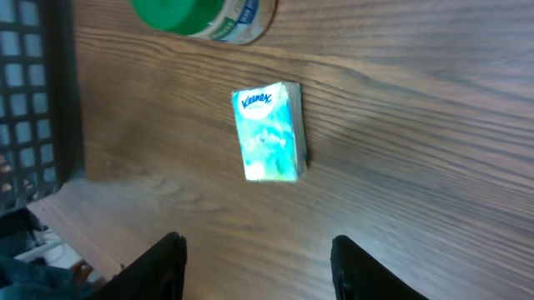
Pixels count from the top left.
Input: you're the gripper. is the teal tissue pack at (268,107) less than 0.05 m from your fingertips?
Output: no
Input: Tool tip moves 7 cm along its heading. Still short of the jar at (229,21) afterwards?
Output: yes
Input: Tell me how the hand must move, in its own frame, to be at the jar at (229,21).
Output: 24 mm to the left, 74 mm up and 125 mm forward
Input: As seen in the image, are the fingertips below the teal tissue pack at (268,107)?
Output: yes
